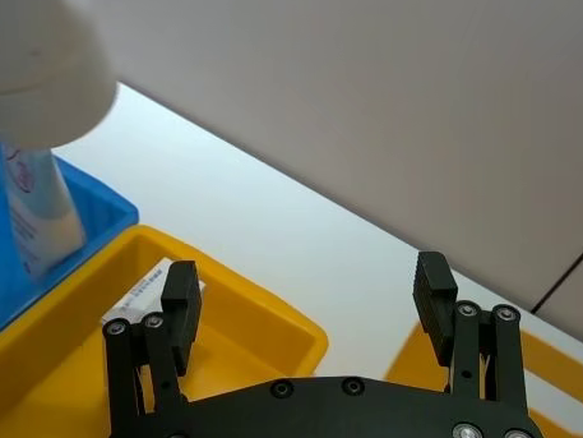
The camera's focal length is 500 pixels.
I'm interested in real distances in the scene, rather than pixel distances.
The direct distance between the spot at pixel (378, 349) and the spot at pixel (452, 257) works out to 13.4 cm.
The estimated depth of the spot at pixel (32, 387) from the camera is 35.2 cm.
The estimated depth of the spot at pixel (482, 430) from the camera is 10.7 cm.
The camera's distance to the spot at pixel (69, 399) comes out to 35.5 cm.
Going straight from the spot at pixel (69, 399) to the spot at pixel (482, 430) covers 32.9 cm.
